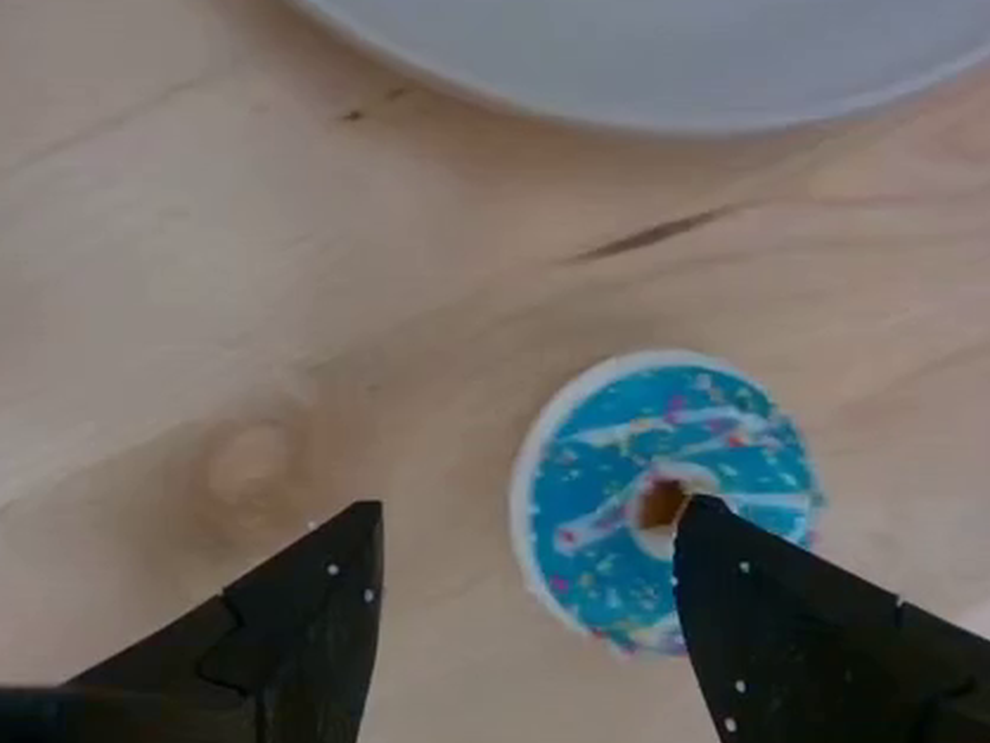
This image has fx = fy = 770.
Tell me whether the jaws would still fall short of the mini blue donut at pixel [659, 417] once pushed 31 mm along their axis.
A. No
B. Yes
A.
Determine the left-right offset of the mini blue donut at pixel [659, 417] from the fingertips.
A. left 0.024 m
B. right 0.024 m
B.
